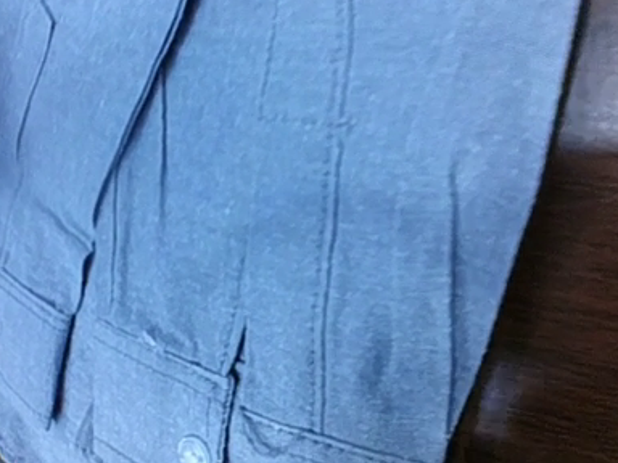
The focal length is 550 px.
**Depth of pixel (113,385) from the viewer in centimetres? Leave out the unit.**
16.7

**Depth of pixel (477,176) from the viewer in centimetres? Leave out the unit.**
9.6

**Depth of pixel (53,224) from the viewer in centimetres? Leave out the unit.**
17.8

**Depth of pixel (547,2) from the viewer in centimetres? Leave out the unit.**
8.5

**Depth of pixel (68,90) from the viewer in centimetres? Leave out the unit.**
16.5

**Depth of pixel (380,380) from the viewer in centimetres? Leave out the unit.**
10.9

